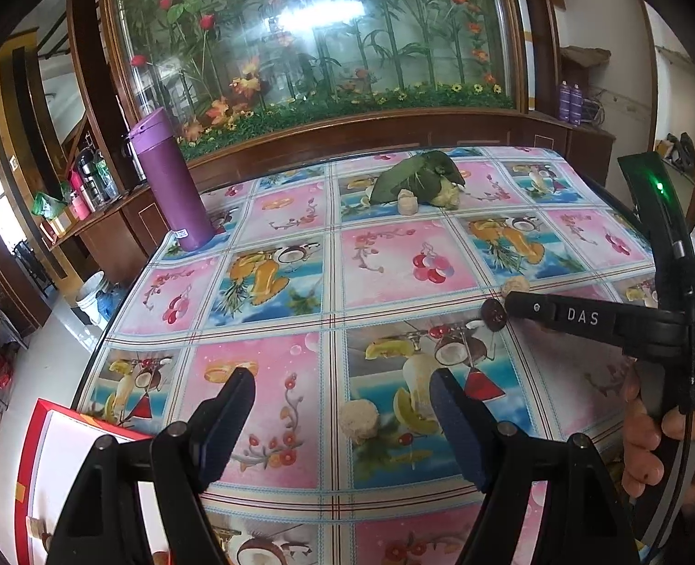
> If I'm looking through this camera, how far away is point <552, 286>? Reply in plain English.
It's about 0.222 m away.
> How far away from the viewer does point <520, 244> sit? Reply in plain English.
Approximately 0.275 m.
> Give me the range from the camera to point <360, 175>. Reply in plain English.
It's 0.438 m away.
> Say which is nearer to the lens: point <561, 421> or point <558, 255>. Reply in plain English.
Going with point <561, 421>.
